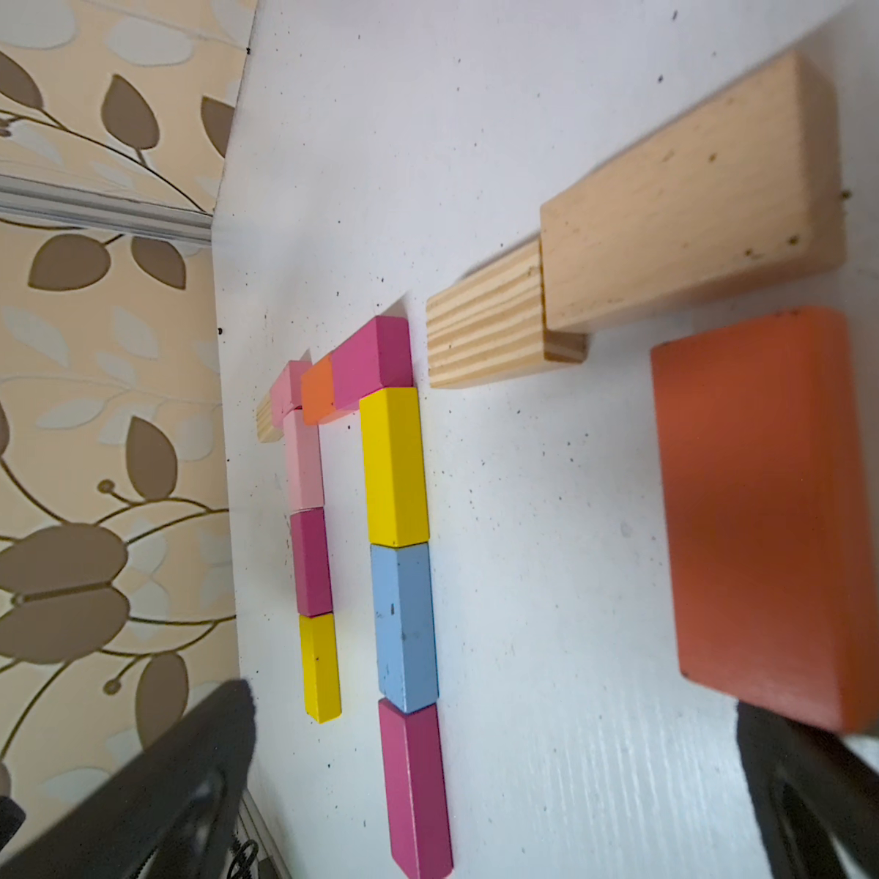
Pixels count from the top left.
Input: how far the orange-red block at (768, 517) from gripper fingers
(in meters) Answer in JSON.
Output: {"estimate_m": 0.060}
